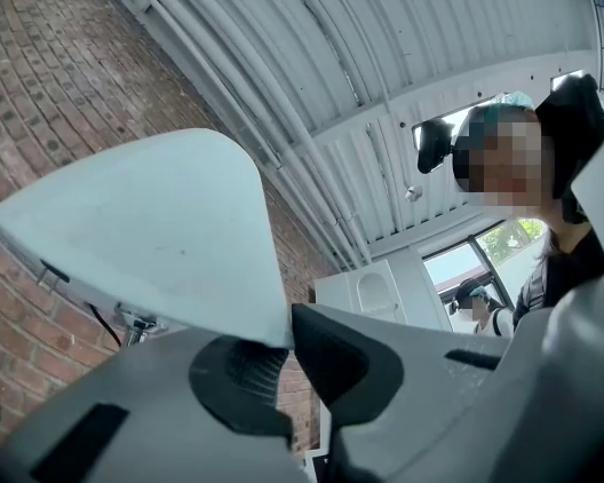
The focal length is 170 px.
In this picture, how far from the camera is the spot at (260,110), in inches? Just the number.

35.0

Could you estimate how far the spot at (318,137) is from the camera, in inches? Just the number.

49.9

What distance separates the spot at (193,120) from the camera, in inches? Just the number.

27.3

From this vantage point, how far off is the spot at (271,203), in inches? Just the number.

49.5

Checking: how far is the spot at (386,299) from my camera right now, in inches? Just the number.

39.7

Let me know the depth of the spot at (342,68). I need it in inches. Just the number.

38.1

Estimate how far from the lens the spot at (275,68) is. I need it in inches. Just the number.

37.2

